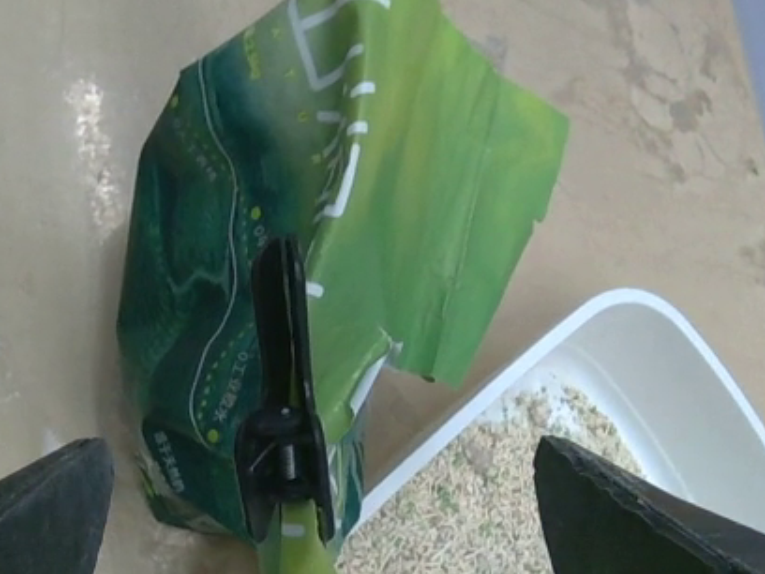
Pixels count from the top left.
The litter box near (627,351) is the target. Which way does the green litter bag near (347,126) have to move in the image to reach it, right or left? right
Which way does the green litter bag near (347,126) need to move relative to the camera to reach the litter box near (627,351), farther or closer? farther
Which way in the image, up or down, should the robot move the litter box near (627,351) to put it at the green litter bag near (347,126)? up
